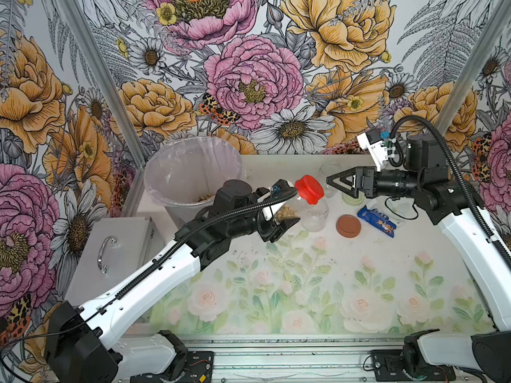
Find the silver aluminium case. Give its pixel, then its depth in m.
(108, 241), 0.770 m
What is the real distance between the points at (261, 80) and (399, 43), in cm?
44.8
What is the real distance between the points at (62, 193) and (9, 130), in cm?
21.6
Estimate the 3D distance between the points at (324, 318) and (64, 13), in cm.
110.7
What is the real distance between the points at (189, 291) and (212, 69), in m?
0.705
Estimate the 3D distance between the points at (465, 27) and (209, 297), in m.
1.105
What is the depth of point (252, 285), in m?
0.892
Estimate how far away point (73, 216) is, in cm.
84.0
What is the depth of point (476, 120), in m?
0.971
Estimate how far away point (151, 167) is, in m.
0.835
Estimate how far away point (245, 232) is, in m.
0.622
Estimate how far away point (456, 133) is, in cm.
106.9
